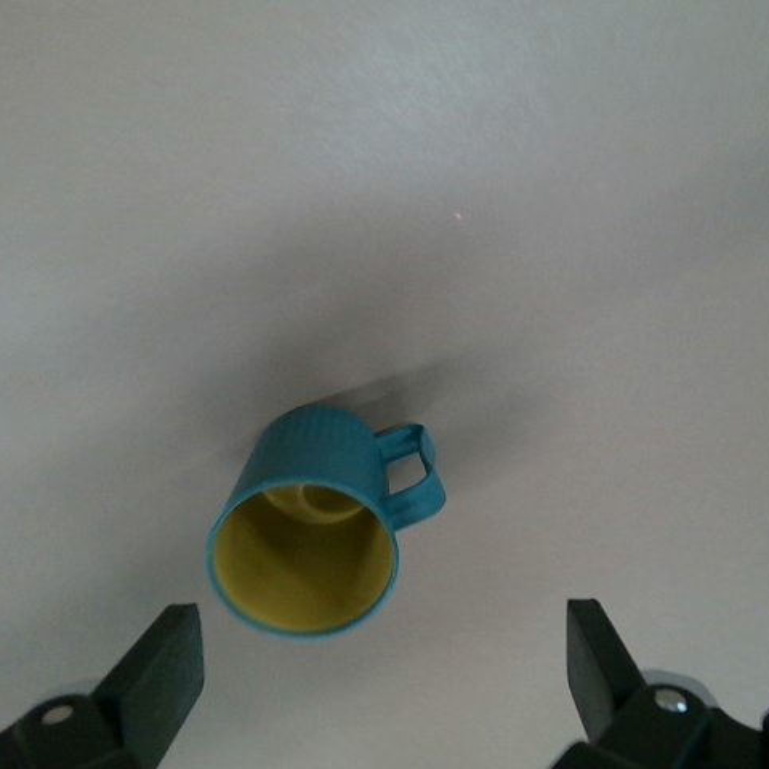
### If this camera image were flipped horizontally twice, which side of the cup would the handle be on: right or left? Format: JSON
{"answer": "right"}

### When packing items in order from the camera's right side to its left side, would the gripper be packed before the cup? Format: JSON
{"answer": "yes"}

